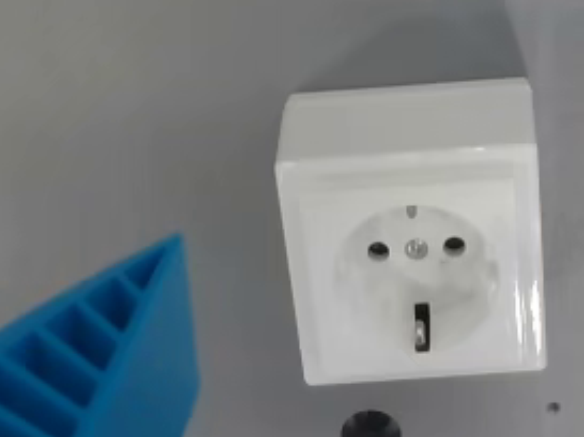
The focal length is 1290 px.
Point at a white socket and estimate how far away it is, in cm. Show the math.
Location: (409, 198)
Edge pixels: (401, 88), (421, 375)
Apparent span = √((421 - 401)² + (375 - 88)²) = 288 px
Real span ≈ 7.3 cm
Distance = focal length × real span / apparent span = 1290 × 7.3 / 288 = 32.7 cm
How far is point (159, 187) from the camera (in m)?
0.350
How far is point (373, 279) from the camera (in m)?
0.325
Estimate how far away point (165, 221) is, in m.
0.354
